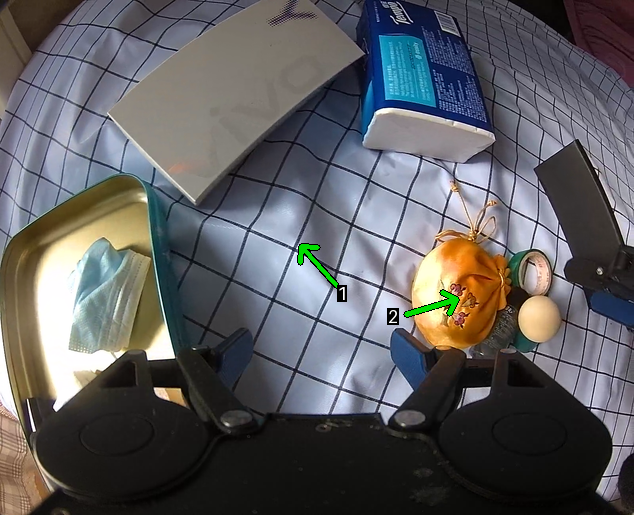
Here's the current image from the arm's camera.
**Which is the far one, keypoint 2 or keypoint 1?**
keypoint 1

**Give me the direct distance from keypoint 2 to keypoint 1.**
roughly 10.9 centimeters

